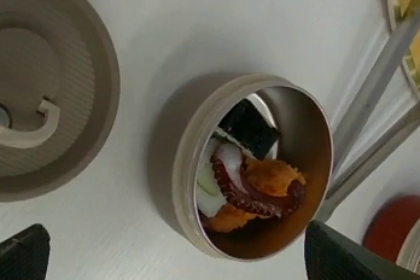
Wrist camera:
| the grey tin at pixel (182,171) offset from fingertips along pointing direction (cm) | 8.0 |
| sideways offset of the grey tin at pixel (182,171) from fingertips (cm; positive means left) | -0.5 |
